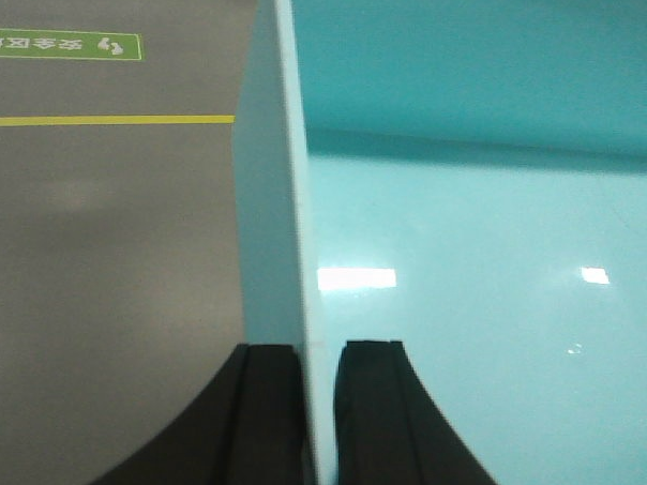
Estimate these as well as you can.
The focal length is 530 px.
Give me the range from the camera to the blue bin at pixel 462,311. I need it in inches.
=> approx. 9.1 inches
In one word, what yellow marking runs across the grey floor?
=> Line
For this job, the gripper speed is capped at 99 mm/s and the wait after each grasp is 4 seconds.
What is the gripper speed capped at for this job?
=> The gripper speed is capped at 99 mm/s.
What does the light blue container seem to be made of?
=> Smooth, shiny plastic
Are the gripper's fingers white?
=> No, the gripper's fingers are black.
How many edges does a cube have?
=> Twelve edges
